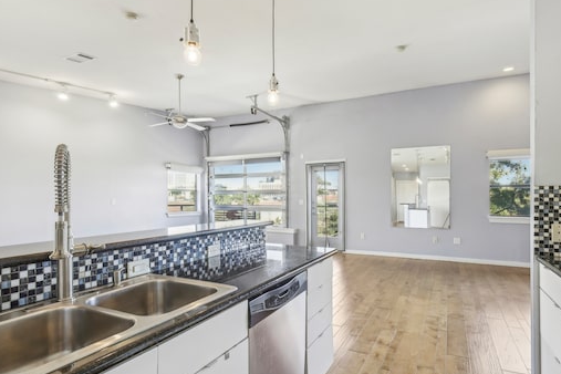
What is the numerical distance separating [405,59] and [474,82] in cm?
179

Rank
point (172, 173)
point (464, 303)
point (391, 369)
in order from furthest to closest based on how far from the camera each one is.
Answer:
point (172, 173)
point (464, 303)
point (391, 369)

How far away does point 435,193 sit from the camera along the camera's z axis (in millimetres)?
5816

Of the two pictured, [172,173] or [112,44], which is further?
[172,173]

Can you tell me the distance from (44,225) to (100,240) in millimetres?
5510

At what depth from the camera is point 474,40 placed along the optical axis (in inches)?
162

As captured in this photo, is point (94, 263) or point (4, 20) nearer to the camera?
point (94, 263)

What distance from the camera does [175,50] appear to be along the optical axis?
4.55 metres

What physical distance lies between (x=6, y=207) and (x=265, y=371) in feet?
19.9

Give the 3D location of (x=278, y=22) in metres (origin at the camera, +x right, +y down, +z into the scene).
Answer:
(-0.02, -1.88, 3.73)

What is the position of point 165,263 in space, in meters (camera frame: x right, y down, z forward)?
(-0.62, 0.42, 1.71)

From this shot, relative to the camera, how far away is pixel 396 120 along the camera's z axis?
20.3 ft

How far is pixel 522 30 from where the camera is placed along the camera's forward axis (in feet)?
12.6

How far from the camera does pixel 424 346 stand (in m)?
2.57

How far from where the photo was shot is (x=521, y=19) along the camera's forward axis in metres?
3.59

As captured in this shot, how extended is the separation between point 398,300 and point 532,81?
2.67m

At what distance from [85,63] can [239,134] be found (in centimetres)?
385

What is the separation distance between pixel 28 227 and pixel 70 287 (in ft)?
18.8

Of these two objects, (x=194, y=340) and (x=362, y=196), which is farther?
(x=362, y=196)

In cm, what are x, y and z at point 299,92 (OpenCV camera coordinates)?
(38, -185, 631)

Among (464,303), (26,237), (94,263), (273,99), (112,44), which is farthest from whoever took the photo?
(26,237)

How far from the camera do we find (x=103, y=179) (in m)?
6.69

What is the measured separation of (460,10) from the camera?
3437 mm
